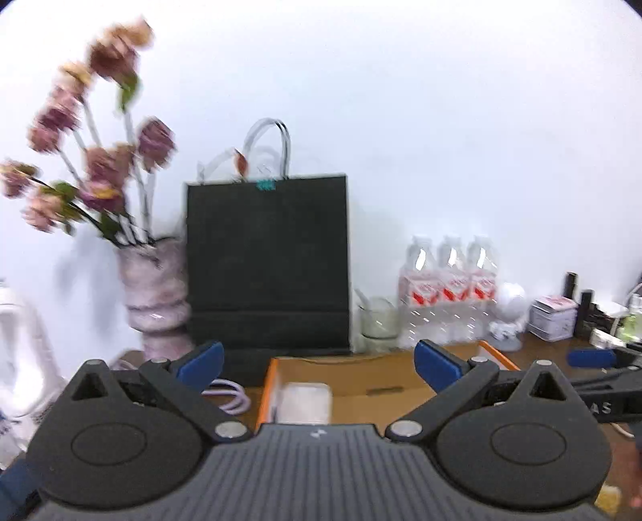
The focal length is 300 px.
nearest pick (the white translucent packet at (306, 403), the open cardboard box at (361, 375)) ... white translucent packet
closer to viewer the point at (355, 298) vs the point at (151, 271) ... point at (151, 271)
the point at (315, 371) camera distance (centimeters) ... 41
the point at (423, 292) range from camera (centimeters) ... 50
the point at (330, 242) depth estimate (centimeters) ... 43
